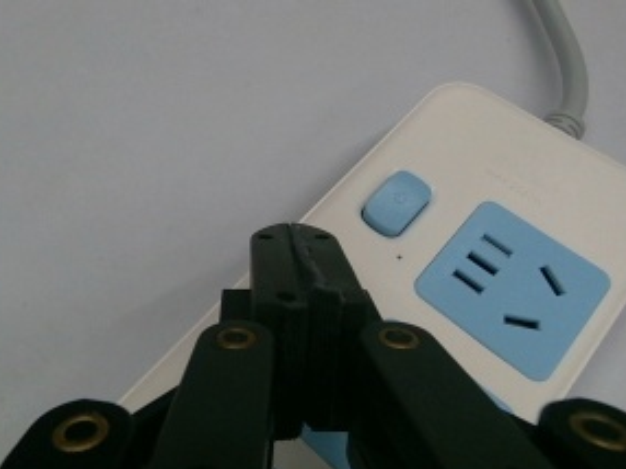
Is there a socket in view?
yes

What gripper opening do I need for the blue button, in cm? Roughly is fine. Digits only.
1

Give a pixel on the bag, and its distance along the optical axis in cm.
not in frame

